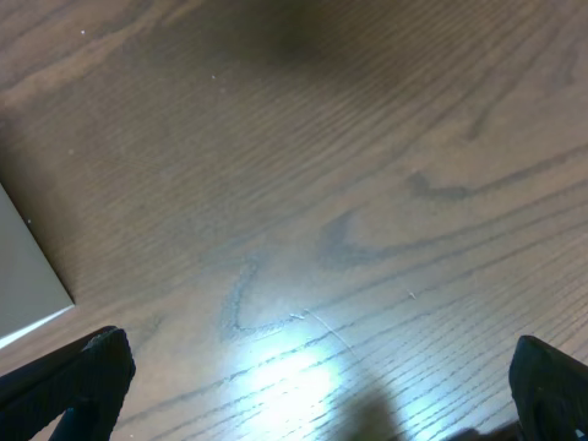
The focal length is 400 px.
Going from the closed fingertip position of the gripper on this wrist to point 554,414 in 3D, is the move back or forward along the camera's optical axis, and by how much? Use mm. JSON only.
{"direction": "back", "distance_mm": 17}

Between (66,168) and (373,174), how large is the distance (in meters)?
0.223

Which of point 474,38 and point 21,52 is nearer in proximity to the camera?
point 474,38

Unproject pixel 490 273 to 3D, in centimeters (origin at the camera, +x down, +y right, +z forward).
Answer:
(3.8, 14.2, 27.9)

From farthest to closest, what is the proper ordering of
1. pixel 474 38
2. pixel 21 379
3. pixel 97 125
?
pixel 97 125 > pixel 474 38 > pixel 21 379

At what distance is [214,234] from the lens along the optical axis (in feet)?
0.962

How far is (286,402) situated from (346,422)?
0.047 m

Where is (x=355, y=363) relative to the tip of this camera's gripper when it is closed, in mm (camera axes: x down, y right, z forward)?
(71, 41, 197)

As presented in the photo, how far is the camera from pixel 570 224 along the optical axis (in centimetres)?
27.2

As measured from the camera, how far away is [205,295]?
0.975 feet

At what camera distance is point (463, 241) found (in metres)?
0.279

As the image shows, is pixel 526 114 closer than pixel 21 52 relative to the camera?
Yes

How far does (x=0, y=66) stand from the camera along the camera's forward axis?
0.972 feet

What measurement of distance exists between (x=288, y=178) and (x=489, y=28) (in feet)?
0.571

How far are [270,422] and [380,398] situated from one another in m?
0.085

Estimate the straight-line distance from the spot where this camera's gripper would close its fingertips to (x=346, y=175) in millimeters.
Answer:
201

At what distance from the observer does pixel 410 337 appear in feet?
0.942

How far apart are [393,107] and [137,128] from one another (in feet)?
0.603

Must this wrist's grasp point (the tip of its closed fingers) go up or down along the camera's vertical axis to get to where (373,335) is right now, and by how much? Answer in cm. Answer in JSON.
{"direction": "down", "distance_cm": 5.0}

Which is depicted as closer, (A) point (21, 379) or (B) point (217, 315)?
(A) point (21, 379)

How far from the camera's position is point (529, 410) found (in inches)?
3.31

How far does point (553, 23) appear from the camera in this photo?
0.262m

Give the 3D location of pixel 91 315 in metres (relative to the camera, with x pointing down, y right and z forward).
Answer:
(0.071, -0.152, 0.305)

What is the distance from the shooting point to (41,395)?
0.069 metres

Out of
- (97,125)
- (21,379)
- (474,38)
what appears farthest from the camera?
(97,125)

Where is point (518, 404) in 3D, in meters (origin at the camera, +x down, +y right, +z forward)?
(0.043, 0.052, 0.090)

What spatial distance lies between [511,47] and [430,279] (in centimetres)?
17.2
